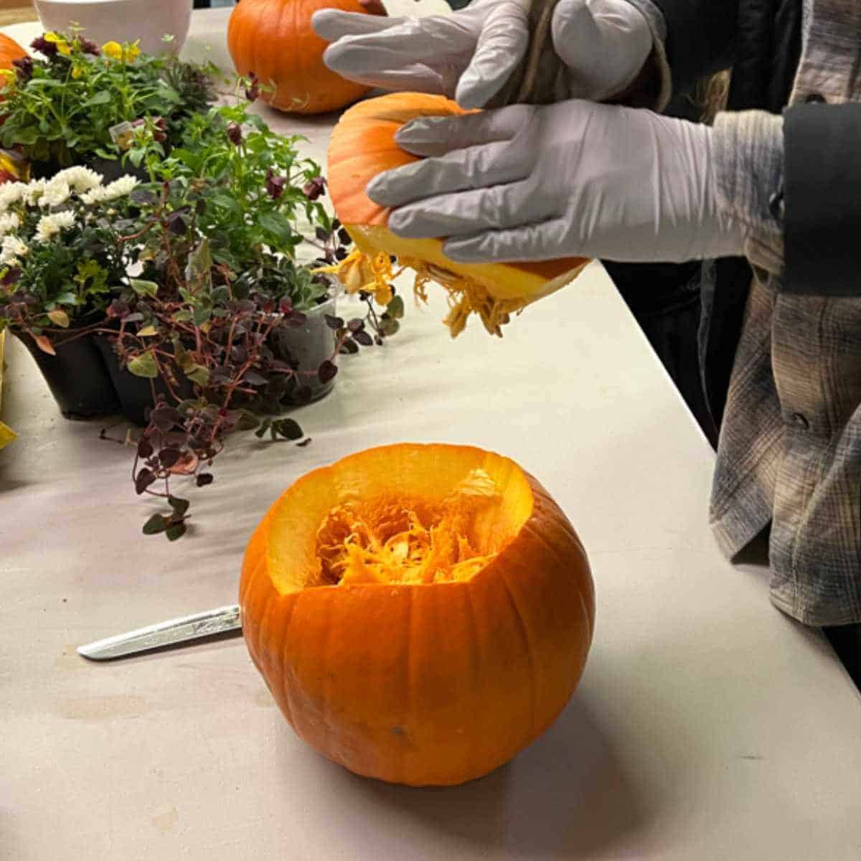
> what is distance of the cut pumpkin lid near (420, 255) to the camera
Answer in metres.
0.893 m.
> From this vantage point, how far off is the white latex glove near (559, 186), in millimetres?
850 mm.
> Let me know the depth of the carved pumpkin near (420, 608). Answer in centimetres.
81.0 cm.
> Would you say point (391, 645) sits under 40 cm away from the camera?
No.
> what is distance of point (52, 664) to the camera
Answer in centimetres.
95.1 cm.
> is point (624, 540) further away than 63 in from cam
No.
